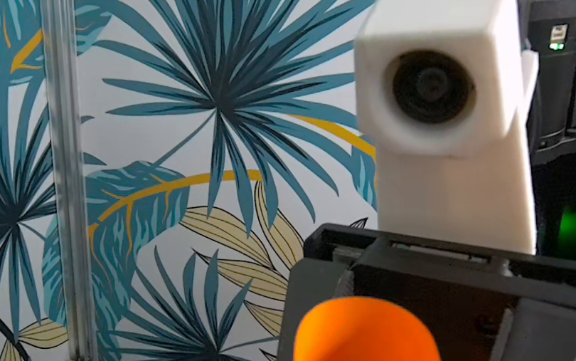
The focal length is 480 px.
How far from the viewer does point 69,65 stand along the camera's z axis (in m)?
0.778

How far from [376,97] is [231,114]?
2.089 ft

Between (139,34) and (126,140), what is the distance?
0.151m

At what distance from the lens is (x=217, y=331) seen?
0.832 metres

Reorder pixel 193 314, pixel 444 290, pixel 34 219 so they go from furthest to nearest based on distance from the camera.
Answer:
pixel 193 314
pixel 34 219
pixel 444 290

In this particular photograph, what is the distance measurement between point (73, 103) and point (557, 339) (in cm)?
80.4

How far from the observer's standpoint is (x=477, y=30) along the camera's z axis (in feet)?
0.328

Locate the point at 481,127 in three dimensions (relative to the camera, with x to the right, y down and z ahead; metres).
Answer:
(0.044, -0.010, 0.112)

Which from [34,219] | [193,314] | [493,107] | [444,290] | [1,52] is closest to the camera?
[493,107]

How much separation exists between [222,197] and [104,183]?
210 mm

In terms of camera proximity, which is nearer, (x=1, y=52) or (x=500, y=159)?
(x=500, y=159)

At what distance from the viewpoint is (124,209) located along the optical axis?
2.685 ft

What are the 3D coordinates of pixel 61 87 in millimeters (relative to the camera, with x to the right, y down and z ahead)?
(-354, -129, 779)

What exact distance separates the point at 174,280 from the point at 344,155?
36.2cm

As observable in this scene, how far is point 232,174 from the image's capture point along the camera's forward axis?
76.1cm

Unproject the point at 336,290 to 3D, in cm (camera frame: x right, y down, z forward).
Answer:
(1.5, 3.3, 14.8)

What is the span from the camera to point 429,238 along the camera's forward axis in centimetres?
15.9

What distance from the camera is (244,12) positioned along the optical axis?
2.315ft

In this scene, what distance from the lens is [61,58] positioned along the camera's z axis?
0.770 m

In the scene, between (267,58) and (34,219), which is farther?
(34,219)

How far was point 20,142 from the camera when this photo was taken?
73.1cm

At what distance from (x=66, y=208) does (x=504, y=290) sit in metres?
0.817

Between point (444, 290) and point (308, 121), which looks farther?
point (308, 121)
